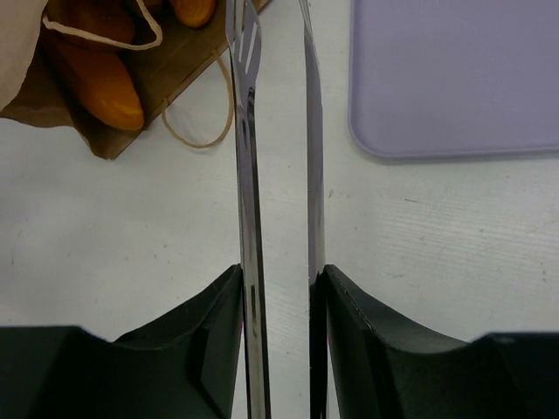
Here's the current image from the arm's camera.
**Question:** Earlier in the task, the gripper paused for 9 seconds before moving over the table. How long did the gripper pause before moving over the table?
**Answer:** It paused for 9 seconds.

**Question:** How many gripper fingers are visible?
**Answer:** Two

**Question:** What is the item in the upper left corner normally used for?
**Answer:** It is normally used for holding and carrying things.

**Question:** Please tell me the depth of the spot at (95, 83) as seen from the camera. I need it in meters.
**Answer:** 0.337 metres from the camera.

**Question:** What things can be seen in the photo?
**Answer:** There is a brown bag with orange objects in it, a flat purple item, a pale tabletop and the gripper's fingers.

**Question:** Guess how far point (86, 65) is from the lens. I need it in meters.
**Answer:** Looks like 0.342 metres.

